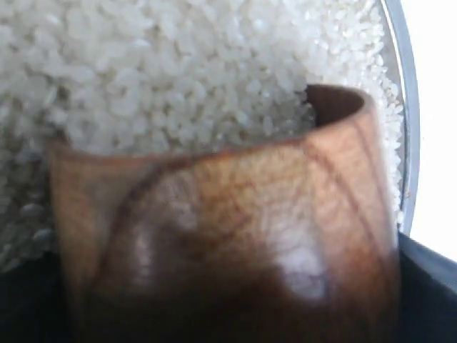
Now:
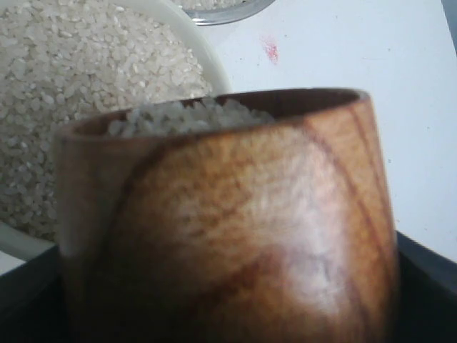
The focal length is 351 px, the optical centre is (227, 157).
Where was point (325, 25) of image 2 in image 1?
out of view
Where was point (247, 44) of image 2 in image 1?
out of view
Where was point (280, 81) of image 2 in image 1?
out of view
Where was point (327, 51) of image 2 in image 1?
out of view
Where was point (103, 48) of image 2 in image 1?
out of view
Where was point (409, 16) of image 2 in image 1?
out of view
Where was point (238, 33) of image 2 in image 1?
out of view
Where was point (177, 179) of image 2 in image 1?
moved
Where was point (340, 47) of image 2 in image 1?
out of view
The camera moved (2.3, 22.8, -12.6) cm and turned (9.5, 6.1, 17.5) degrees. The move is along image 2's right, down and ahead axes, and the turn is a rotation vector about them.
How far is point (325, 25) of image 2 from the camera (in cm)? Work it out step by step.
Same point in image 1: out of view, so can't triangulate
Depth by eye ≈ 31.2 cm
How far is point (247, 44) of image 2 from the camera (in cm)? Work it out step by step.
Same point in image 1: out of view, so can't triangulate
Depth by eye ≈ 26.3 cm
